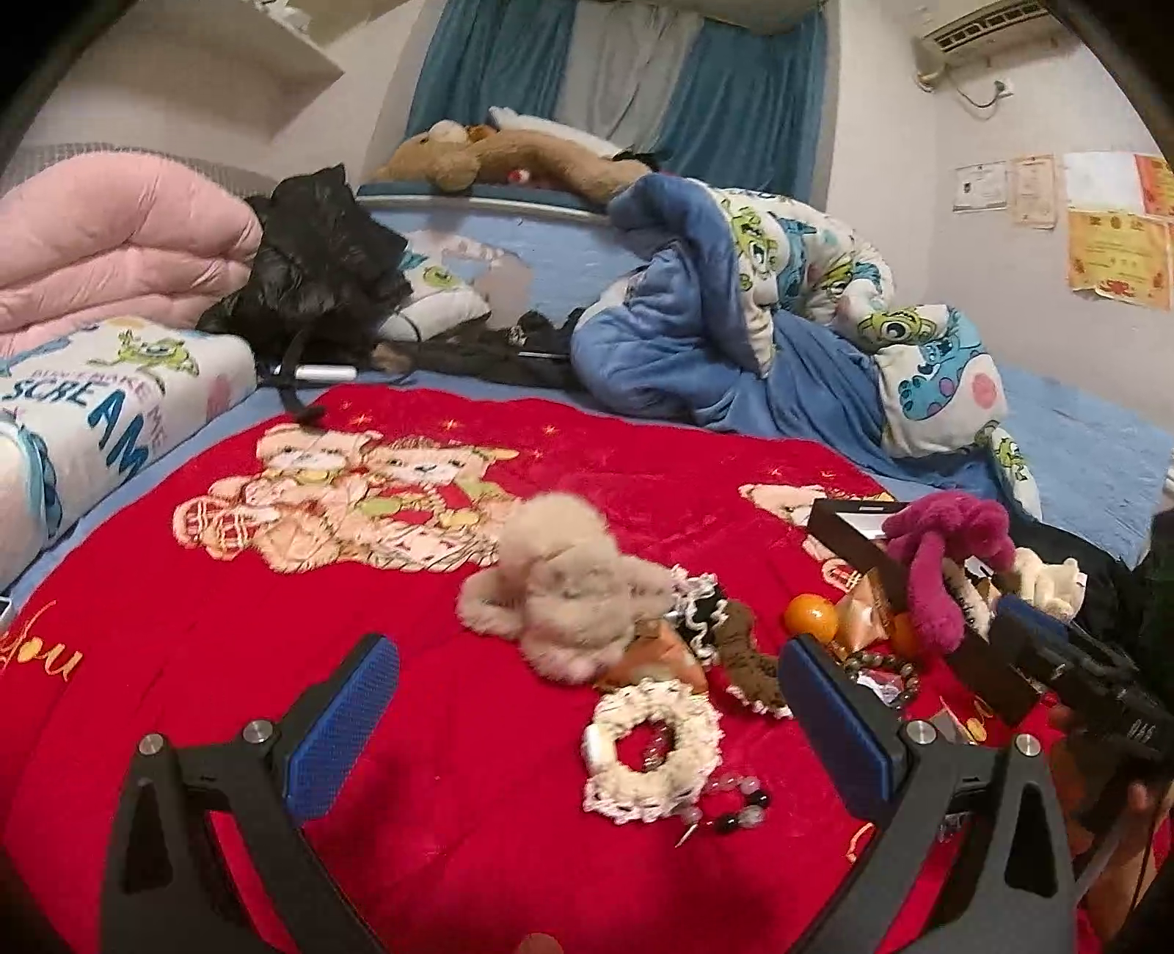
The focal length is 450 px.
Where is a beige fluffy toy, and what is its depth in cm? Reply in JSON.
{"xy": [560, 591], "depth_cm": 19.9}
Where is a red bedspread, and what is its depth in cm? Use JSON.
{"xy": [458, 836], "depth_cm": 12.4}
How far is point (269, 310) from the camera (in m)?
0.616
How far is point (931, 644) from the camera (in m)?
0.232
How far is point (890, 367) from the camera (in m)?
0.827
